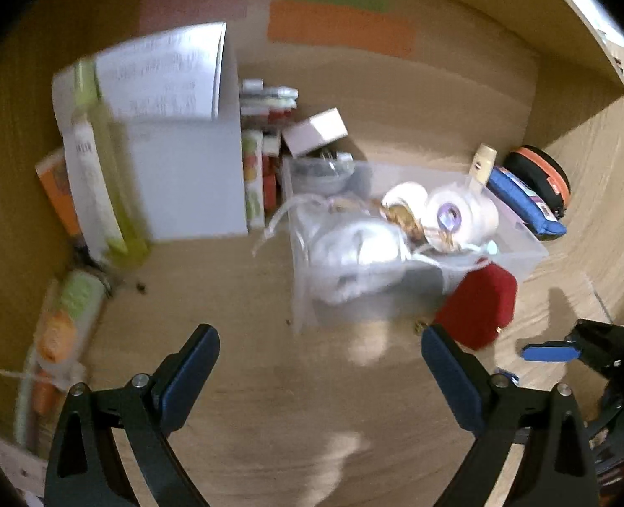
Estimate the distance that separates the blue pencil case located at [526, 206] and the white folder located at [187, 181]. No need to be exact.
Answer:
478 millimetres.
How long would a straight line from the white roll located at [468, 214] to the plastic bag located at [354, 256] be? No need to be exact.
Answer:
120 millimetres.
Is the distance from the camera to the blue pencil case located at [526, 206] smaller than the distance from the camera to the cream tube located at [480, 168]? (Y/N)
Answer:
Y.
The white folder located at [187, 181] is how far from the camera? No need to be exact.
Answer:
231 millimetres.
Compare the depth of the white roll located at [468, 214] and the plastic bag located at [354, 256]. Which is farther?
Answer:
The white roll.
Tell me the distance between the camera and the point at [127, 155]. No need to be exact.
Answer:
198 millimetres.
